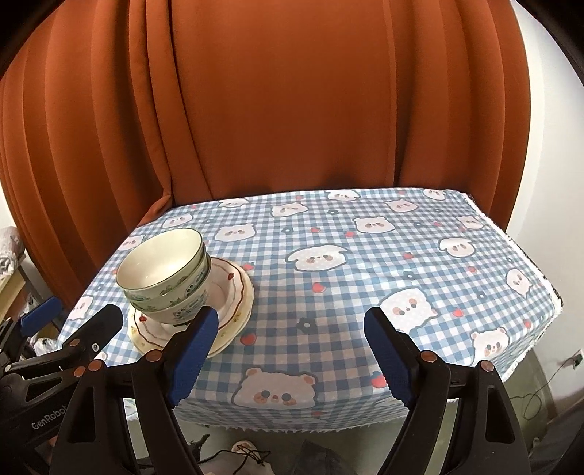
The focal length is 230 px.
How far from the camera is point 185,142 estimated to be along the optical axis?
0.551 m

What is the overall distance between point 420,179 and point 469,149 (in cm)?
26.1

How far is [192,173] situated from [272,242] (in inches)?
14.47

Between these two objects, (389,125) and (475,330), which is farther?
(389,125)

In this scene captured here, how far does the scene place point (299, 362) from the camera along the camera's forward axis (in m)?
0.263

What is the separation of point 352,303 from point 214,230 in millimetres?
384

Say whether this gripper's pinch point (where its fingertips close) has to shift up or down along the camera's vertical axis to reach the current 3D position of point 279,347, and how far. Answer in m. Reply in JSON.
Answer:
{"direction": "down", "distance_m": 0.093}

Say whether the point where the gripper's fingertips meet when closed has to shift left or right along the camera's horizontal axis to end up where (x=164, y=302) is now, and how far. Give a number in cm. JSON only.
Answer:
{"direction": "left", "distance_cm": 13.8}

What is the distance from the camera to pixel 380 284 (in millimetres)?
362

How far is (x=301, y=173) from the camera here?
2.169 feet

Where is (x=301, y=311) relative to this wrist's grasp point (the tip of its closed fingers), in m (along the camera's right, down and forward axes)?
(0.016, 0.056, 0.201)

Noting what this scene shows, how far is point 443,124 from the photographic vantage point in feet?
1.746

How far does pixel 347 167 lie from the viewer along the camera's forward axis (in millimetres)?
649

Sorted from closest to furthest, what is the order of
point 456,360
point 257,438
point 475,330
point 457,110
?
point 456,360 → point 475,330 → point 457,110 → point 257,438

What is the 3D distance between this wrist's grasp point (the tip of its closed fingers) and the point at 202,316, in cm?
5.2

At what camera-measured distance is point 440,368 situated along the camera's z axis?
62mm

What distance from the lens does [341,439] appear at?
2.209ft

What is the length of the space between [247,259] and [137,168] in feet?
1.837

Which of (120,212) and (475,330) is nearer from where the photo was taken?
(475,330)

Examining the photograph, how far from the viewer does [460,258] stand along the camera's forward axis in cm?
39.5

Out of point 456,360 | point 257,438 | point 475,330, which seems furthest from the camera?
point 257,438

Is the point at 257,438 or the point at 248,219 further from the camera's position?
the point at 257,438

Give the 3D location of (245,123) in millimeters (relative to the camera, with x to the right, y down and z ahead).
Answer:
(-126, -357, 552)

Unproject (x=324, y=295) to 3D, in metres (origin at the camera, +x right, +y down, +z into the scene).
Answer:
(0.054, 0.071, 0.354)

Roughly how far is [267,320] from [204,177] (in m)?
0.523

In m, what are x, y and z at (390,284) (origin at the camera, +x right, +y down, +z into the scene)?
(0.172, 0.058, 0.360)

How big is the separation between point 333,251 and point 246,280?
19.3 centimetres
